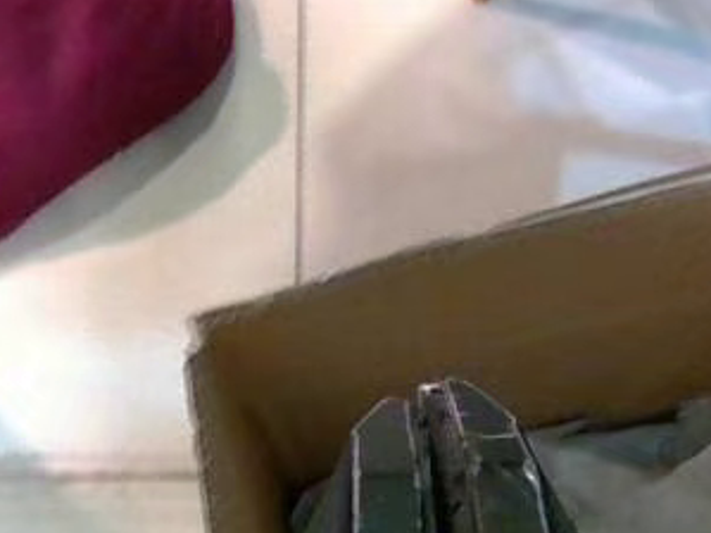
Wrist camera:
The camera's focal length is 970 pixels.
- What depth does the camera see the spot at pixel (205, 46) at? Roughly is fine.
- approx. 939 mm
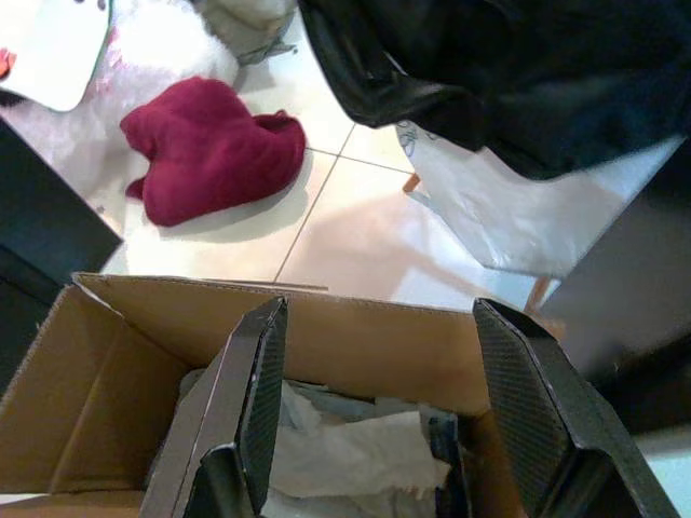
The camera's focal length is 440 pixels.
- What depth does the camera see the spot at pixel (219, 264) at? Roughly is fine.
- approx. 927 mm
